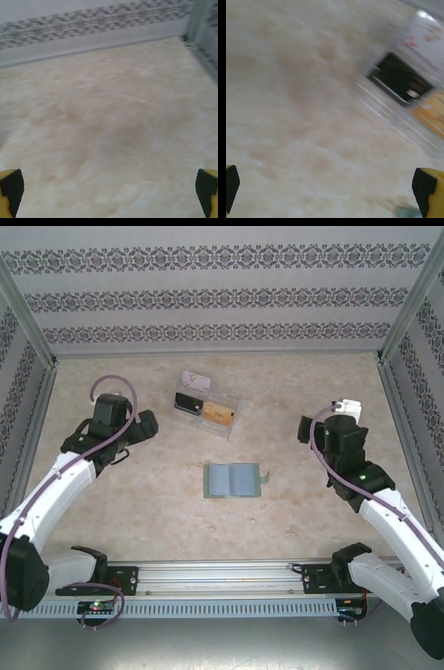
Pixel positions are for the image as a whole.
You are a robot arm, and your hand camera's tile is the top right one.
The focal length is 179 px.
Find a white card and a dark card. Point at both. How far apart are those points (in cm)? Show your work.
White card: at (429, 38), depth ≈ 25.4 cm
Dark card: at (400, 79), depth ≈ 27.3 cm
Gap in the image plane ≈ 6.6 cm
Depth gap = 27.3 - 25.4 = 1.9 cm
Straight-line distance = sqrt(gap in the image plane^2 + depth gap^2) = sqrt(6.6^2 + 1.9^2) = 6.9 cm
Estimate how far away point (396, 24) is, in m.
0.386
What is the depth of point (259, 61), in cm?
27.9
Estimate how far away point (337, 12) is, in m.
0.350
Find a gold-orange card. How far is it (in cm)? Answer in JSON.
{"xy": [443, 116], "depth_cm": 28.1}
